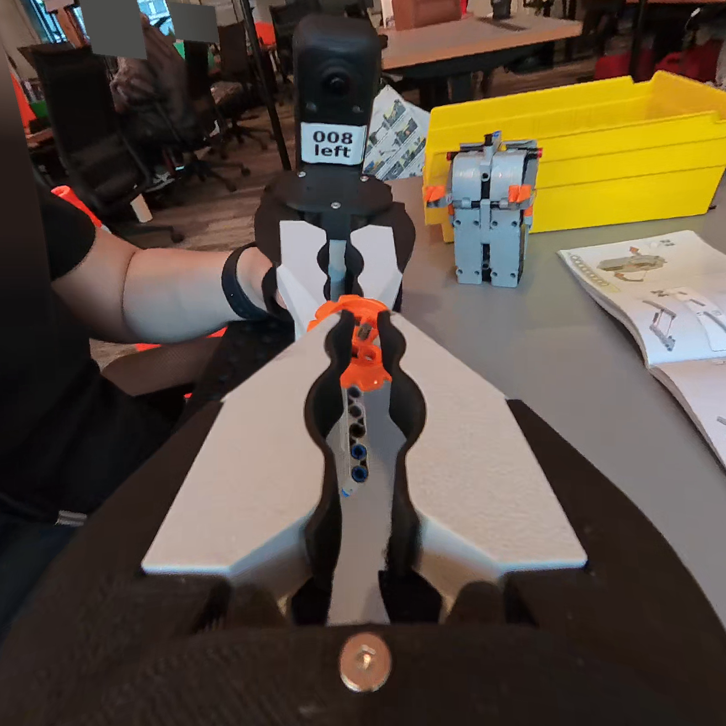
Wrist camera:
| the yellow bin at pixel (x=589, y=155) depth value | 0.411 m |
| the table at pixel (x=560, y=396) depth value | 0.290 m |
| the spot at pixel (x=391, y=448) depth value | 0.283 m |
| the spot at pixel (x=439, y=431) depth value | 0.087 m |
| the spot at pixel (x=702, y=223) depth value | 0.428 m |
| the spot at pixel (x=501, y=567) depth value | 0.064 m |
| the spot at pixel (x=294, y=20) depth from viewpoint | 1.718 m |
| depth order the spot at pixel (x=680, y=570) vs the spot at pixel (x=390, y=106) - farther | the spot at pixel (x=390, y=106) |
